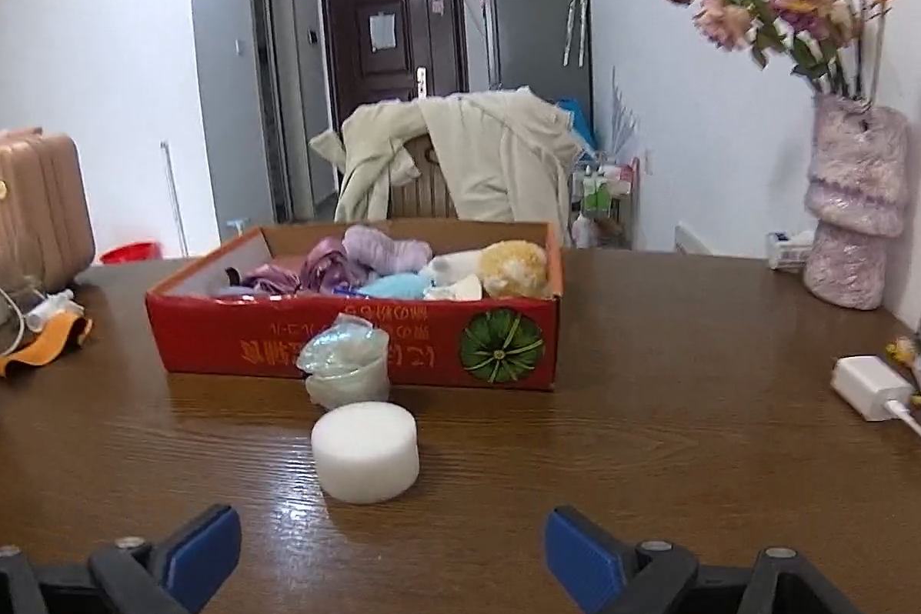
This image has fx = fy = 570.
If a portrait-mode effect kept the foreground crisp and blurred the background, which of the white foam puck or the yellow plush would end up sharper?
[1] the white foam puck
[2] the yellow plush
[1] the white foam puck

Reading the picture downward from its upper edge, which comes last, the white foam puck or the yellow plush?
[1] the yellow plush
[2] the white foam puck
[2] the white foam puck

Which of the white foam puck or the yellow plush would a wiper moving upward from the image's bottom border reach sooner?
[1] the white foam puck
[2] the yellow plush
[1] the white foam puck

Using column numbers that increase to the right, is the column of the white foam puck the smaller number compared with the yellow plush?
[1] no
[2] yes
[2] yes

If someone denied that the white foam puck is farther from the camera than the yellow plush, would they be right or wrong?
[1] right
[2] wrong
[1] right

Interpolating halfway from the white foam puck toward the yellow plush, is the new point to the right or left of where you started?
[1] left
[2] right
[2] right

